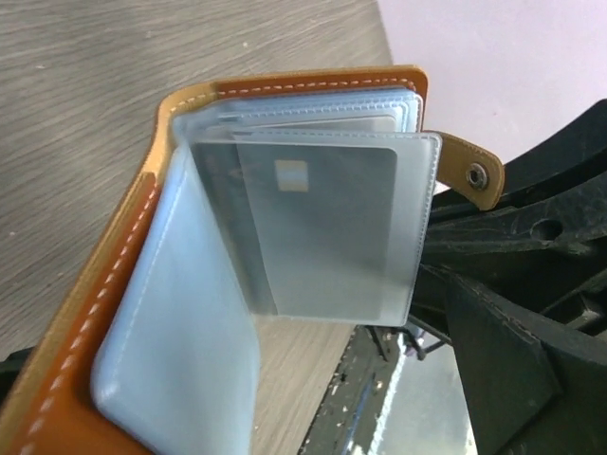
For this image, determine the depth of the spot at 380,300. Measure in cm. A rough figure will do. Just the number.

13

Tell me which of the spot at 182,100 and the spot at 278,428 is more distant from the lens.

spot at 278,428

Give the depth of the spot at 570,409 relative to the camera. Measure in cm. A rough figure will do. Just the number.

6

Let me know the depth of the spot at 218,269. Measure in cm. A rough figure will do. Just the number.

11

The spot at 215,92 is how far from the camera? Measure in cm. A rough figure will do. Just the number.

10

